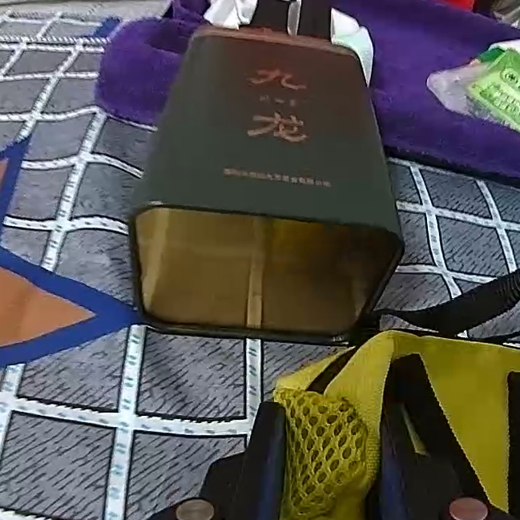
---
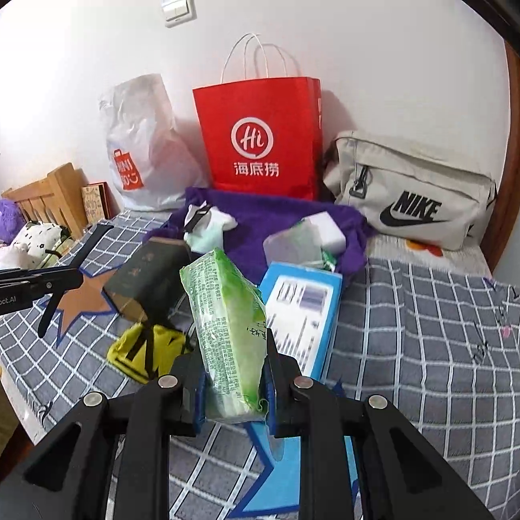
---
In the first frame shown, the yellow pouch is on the right.
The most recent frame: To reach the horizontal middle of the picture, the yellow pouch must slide right.
